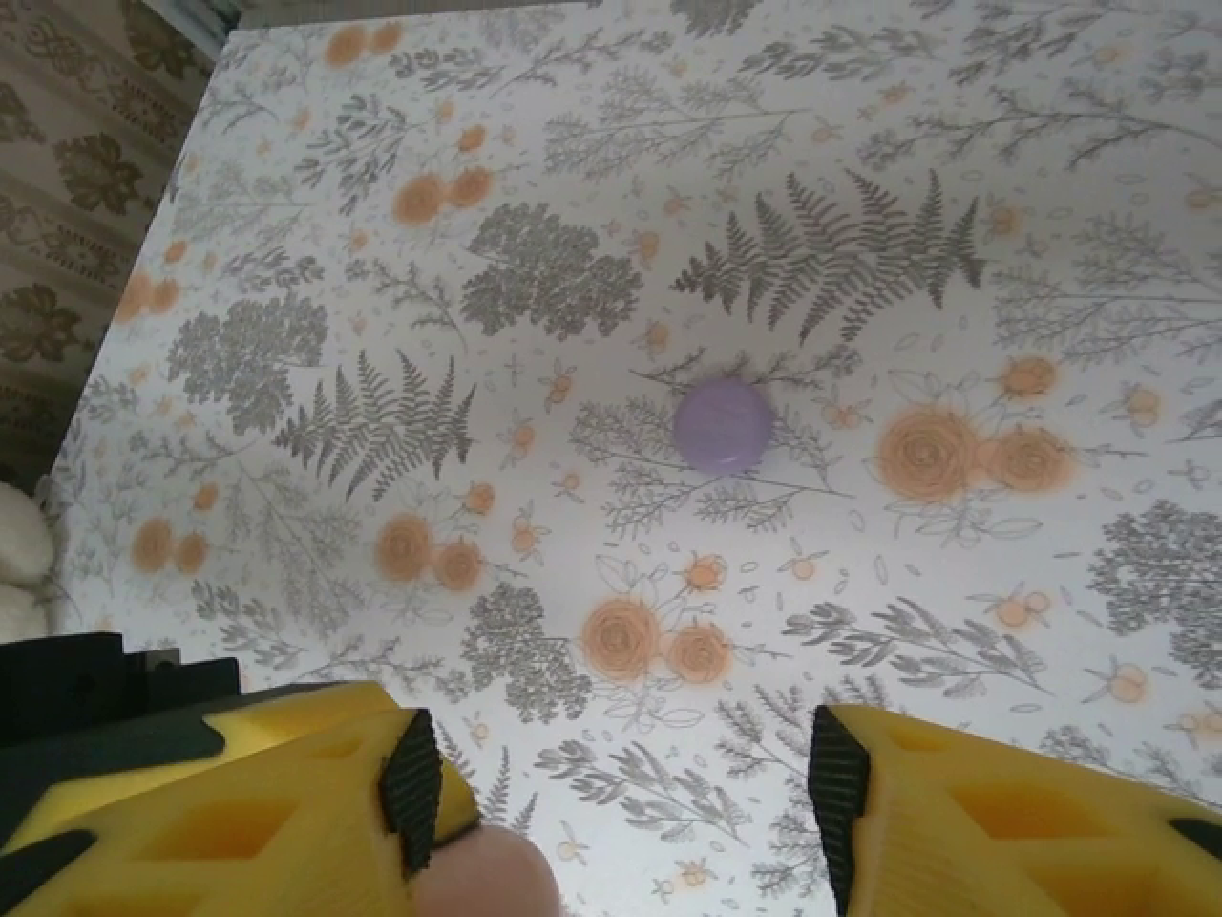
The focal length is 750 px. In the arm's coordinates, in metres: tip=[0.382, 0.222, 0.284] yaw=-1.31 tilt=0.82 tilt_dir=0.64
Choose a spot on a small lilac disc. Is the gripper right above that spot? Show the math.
Small lilac disc: at (722, 419)
Going straight down, the gripper lands at: (844, 706)
Offset right in the picture ≈ -0.041 m
Offset up in the picture ≈ 0.134 m
Picture right, in the arm's axes = (cos(yaw), sin(yaw)) = (cos(-1.31), sin(-1.31)) = (0.258, -0.966)
Picture up, in the arm's axes = (-sin(yaw), cos(yaw)) = (0.966, 0.258)
Move = offset right × picture right + offset up × picture up = -0.041 × (0.258, -0.966) + 0.134 × (0.966, 0.258) = (0.119, 0.074) m
Goal = tip + move = (0.382, 0.222) + (0.119, 0.074) = (0.501, 0.296) m
Length of the move = √(0.119² + 0.074²) = 0.140 m
Lined up (within 0.02 m)? 0.140 ≥ 0.02, so no
